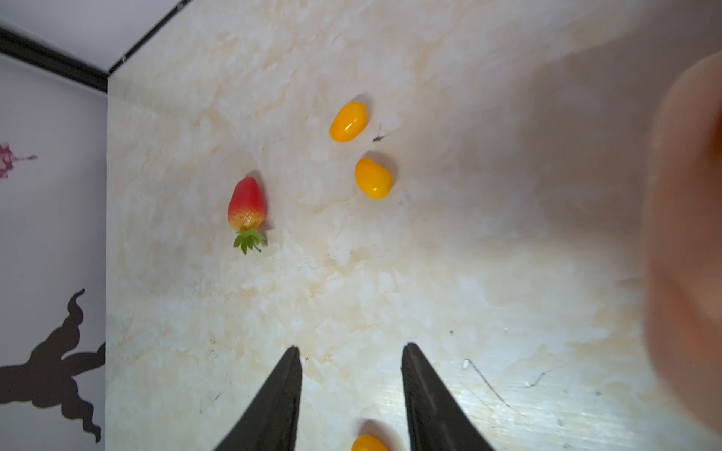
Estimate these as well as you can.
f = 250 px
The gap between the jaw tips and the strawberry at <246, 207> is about 20.9 cm.
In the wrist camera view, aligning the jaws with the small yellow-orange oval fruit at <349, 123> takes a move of 0.4 cm left and 5.8 cm up.
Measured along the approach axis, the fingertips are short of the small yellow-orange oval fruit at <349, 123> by 17.2 cm.
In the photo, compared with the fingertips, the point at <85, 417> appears lower.
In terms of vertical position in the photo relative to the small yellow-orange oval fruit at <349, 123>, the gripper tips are further down.
